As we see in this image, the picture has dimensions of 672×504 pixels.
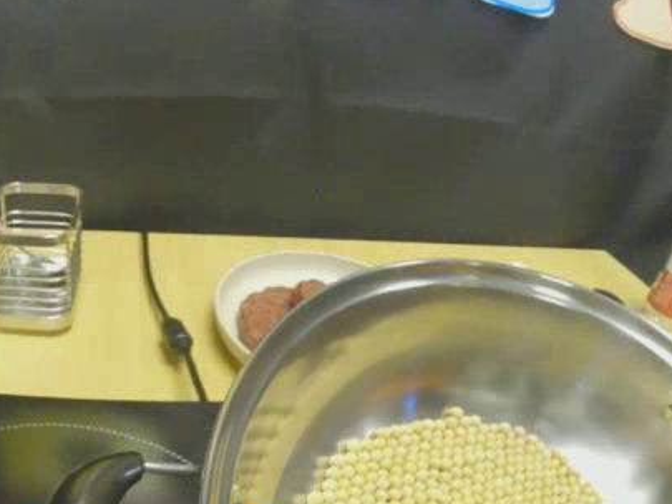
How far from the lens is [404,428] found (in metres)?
0.24

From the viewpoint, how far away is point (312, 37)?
22.43 inches

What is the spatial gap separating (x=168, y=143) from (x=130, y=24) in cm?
16.4

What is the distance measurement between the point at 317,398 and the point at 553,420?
14.6 centimetres

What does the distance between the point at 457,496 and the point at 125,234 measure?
49.8 cm

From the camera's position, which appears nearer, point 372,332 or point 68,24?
point 372,332

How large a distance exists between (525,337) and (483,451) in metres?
0.07

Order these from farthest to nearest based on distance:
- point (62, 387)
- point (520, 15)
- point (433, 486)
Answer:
1. point (520, 15)
2. point (62, 387)
3. point (433, 486)

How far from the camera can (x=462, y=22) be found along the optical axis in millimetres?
623

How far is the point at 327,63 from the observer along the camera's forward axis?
0.59m

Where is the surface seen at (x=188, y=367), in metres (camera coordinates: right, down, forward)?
(-0.113, 0.104, 0.397)

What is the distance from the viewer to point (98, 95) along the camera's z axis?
0.51 metres

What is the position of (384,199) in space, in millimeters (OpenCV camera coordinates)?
(67, -78, 716)

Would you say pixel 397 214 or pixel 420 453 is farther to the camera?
pixel 397 214

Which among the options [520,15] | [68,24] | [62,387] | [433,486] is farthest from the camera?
[520,15]

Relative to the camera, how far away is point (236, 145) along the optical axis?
60.7cm

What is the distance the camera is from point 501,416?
0.27 metres

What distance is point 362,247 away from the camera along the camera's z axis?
0.68 meters

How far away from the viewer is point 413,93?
0.65m

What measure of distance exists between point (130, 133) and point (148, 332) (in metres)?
0.27

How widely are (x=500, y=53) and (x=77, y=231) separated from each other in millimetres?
595

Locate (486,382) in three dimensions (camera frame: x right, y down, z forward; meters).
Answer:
(0.085, 0.076, 0.270)

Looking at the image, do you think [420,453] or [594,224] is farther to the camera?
[594,224]
